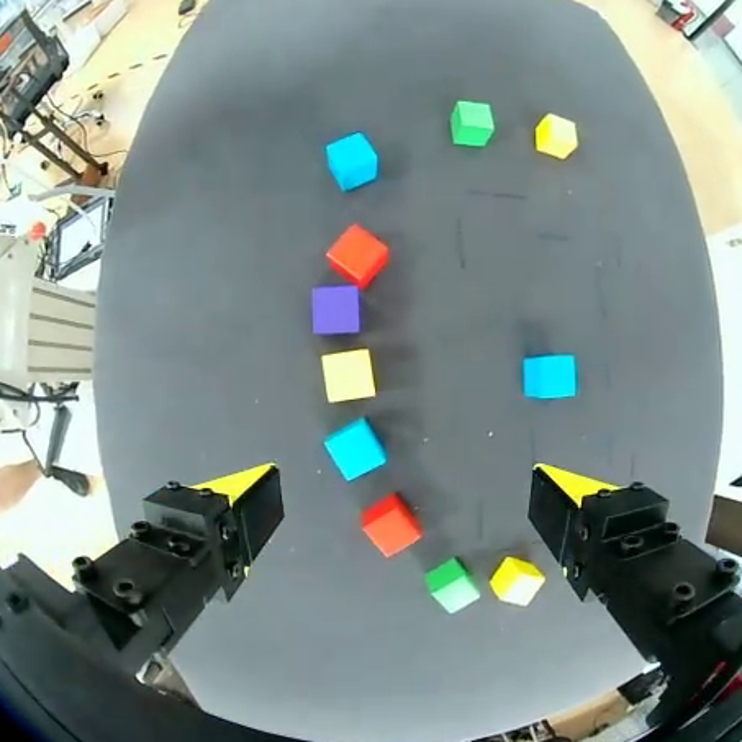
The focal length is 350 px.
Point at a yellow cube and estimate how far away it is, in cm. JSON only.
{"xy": [348, 369], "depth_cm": 21.3}
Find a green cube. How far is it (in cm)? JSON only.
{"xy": [449, 582], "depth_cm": 21.6}
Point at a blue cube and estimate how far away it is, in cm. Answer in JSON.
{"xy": [351, 154], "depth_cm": 22.3}
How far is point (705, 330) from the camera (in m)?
0.299
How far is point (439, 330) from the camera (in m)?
0.254
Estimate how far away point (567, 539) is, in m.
0.079
